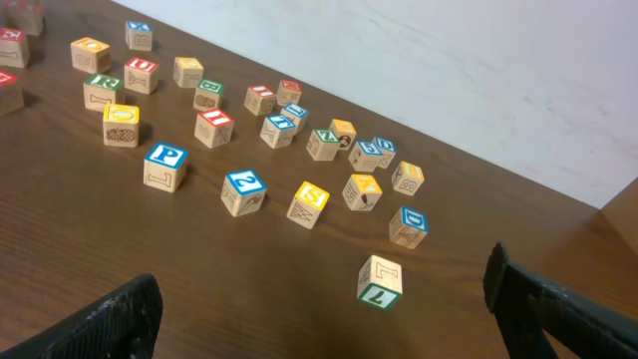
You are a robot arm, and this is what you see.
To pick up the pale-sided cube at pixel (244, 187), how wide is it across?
4.3 centimeters

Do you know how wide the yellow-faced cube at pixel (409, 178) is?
3.8 centimeters

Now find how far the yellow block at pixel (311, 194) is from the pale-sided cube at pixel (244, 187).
6.7 centimeters

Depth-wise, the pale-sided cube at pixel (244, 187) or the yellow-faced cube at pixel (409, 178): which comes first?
the pale-sided cube

